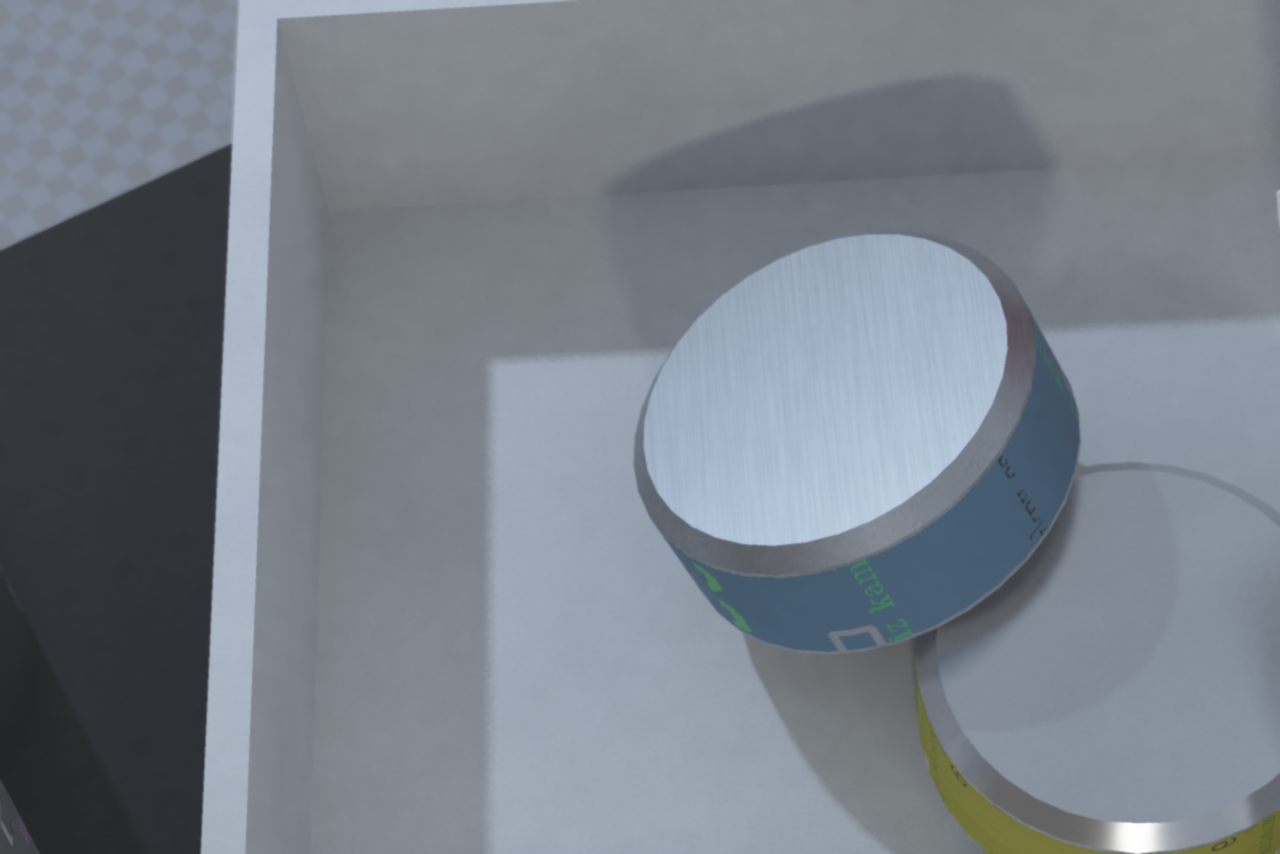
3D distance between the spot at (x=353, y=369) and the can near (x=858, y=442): 14.0 centimetres
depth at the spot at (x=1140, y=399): 81.3 centimetres
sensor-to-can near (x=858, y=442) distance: 74.0 centimetres
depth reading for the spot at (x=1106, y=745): 73.6 centimetres
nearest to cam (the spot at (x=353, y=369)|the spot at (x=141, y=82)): The spot at (x=353, y=369)
